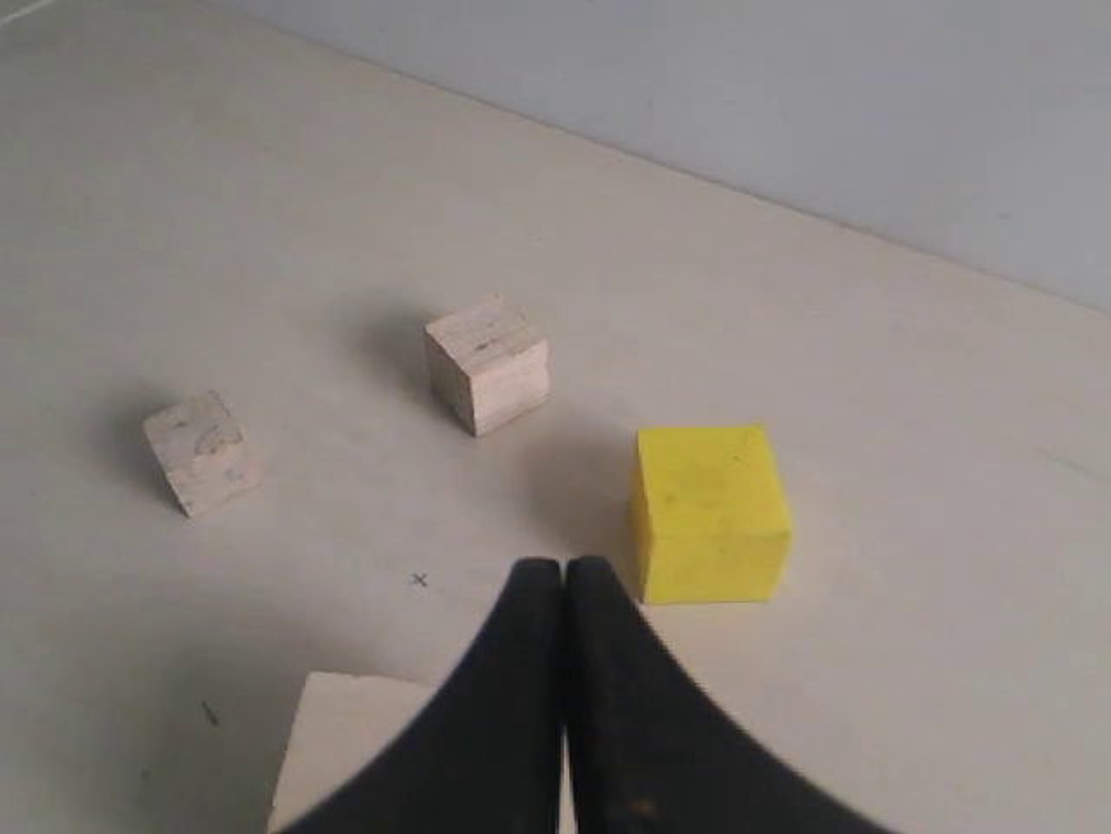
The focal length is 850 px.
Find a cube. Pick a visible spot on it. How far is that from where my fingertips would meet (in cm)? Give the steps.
Where the fingertips would meet: at (564, 624), depth: about 12.0 cm
Cube: at (712, 520), depth: about 37.2 cm
Ahead = object depth - fingertip depth = 37.2 - 12.0 = 25.2 cm
Right of the fingertips: about 6.7 cm
Down from the fingertips: about 2.5 cm
Total distance = sqrt(ahead^2 + right^2 + down^2) = sqrt(25.2^2 + 6.7^2 + 2.5^2) = 26.2 cm
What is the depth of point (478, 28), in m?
0.675
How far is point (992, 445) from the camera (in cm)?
47.6
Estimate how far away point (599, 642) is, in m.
0.092
